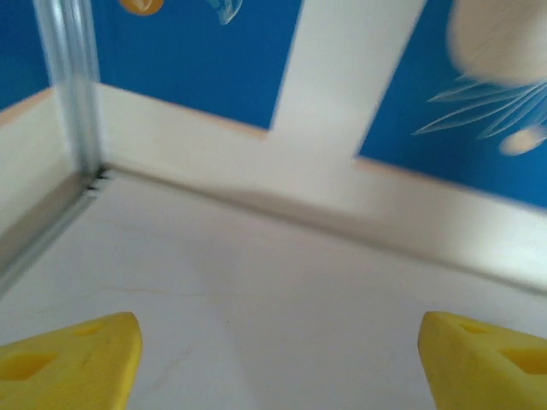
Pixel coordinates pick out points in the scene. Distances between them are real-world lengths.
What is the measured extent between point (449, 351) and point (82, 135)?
1.810 ft

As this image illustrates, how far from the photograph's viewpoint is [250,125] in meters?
0.478

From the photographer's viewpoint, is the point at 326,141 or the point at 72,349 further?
the point at 326,141

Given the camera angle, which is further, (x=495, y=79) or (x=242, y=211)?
(x=242, y=211)

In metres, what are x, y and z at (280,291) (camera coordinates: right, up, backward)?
(0.009, -0.113, -0.436)

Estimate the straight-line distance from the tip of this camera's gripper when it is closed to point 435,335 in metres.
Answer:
0.040

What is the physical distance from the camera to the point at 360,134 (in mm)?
460

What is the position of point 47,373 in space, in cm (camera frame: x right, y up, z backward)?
(-4.2, -3.1, -6.1)

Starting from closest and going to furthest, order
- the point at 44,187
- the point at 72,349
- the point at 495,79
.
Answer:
1. the point at 72,349
2. the point at 495,79
3. the point at 44,187

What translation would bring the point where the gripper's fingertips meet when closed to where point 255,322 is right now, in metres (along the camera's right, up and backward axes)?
(-0.024, -0.104, -0.302)

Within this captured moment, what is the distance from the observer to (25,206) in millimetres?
436

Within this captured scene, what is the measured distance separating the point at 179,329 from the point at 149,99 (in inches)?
12.55

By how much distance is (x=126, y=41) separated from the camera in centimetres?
43.7

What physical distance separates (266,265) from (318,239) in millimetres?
104

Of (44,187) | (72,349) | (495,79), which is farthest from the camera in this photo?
(44,187)

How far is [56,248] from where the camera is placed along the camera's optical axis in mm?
410

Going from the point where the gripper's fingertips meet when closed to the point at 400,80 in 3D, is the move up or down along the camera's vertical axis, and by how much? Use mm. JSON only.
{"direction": "up", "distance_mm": 187}

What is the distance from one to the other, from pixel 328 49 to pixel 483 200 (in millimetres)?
312

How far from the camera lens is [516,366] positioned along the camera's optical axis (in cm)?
6.4

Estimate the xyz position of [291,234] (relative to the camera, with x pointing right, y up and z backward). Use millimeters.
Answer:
(28, -46, -519)

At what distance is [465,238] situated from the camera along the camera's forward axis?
530 millimetres

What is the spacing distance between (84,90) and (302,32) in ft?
1.018

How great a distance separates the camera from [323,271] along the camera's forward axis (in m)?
0.479

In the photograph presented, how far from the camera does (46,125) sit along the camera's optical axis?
440 millimetres

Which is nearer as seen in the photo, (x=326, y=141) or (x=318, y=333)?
(x=318, y=333)

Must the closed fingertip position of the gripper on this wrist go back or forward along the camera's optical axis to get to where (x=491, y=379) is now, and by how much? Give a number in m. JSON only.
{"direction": "back", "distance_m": 0.030}

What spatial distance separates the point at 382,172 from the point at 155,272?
1.114ft
